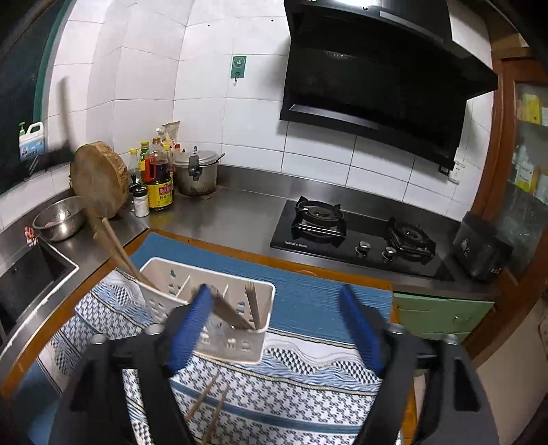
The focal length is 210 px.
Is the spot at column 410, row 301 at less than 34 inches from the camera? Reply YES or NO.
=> YES
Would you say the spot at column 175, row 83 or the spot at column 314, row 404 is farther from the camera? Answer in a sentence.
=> The farther one is the spot at column 175, row 83.
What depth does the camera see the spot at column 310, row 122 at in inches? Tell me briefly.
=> 32.8 inches from the camera.
